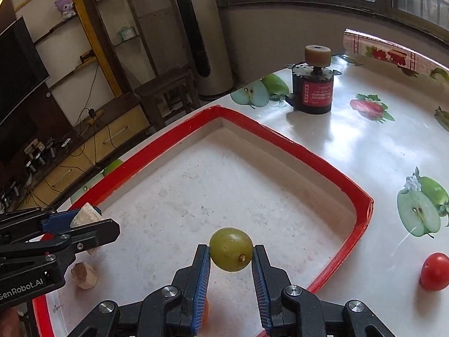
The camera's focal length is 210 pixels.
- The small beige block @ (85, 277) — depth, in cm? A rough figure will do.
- 15 cm.
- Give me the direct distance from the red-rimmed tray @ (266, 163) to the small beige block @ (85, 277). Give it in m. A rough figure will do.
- 0.21 m.
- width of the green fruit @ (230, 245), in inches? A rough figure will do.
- 1 in.
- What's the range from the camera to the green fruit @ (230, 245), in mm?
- 113 mm.
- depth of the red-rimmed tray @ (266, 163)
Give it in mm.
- 209 mm.
